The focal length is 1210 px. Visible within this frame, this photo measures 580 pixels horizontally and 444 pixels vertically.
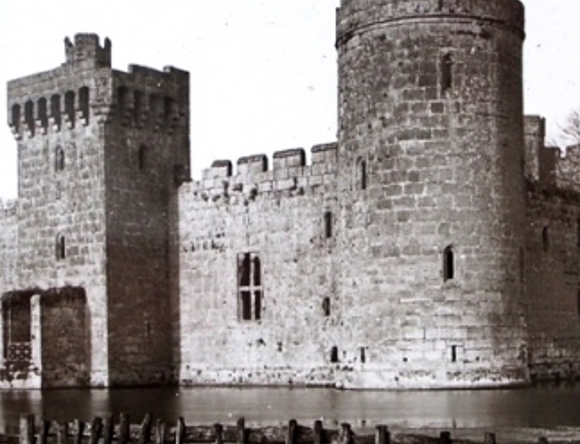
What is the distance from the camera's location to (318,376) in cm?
3221

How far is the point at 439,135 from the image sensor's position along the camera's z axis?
28207 mm

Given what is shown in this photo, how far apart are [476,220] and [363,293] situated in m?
3.18

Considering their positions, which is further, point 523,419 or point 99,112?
point 99,112

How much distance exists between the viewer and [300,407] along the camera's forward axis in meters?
23.5

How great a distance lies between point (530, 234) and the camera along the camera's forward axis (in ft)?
106

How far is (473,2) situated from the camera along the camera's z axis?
93.7ft

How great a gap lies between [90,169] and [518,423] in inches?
747

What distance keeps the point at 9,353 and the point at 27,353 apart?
27.2 inches

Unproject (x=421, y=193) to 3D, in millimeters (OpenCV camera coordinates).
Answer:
(3062, -671, 28163)

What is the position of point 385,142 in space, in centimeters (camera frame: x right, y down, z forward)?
(225, -187, 2854)

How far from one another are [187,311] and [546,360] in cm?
1061

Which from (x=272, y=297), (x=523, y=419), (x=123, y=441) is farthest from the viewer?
(x=272, y=297)

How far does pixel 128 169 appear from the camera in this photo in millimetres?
35321

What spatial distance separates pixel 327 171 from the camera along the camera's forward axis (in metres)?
32.4

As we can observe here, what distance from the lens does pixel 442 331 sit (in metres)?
27.8

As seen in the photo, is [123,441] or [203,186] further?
[203,186]

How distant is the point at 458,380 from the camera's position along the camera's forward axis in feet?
90.7

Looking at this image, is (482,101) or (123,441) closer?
(123,441)

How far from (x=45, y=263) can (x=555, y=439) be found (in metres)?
22.6

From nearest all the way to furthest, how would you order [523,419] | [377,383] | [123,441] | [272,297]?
1. [123,441]
2. [523,419]
3. [377,383]
4. [272,297]

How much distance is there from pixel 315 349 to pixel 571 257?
26.0 feet

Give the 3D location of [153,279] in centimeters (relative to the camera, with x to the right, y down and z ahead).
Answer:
(-405, 171, 3588)
